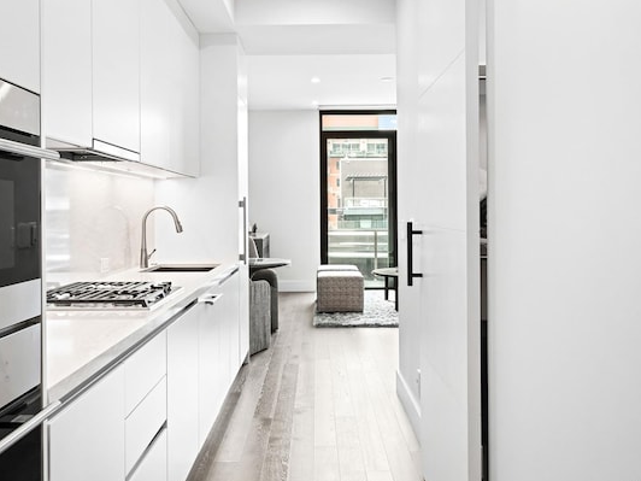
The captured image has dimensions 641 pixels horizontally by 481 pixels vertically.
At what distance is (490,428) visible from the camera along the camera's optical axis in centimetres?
179

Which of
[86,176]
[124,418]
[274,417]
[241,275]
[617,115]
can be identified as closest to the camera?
[617,115]

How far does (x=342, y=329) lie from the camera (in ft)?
20.1

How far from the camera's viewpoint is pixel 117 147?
7.88 ft

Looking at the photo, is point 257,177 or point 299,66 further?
point 257,177

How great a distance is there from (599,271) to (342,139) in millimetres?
8142

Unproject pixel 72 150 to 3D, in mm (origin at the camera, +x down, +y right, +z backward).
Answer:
(-334, -916, -2211)

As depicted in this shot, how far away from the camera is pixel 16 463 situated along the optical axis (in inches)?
41.8

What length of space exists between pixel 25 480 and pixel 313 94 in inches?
283

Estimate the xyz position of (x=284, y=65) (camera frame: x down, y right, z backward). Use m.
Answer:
(-1.85, -0.38, -6.33)

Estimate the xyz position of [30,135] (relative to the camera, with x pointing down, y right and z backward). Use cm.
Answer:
(-20, -55, -113)

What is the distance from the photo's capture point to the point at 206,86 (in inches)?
165

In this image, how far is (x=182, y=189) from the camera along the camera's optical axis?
164 inches

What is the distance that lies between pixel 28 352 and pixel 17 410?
104 mm

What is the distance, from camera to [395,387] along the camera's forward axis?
13.3ft

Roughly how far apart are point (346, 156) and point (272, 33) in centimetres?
492

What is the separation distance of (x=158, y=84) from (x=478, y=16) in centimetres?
182

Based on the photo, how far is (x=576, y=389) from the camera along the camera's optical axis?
1.21 metres

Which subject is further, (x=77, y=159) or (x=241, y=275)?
(x=241, y=275)

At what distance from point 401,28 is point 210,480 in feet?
9.36

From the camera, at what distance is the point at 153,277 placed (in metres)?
3.29

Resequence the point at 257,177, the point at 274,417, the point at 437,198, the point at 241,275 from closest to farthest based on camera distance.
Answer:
the point at 437,198, the point at 274,417, the point at 241,275, the point at 257,177

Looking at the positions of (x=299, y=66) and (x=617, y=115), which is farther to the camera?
(x=299, y=66)
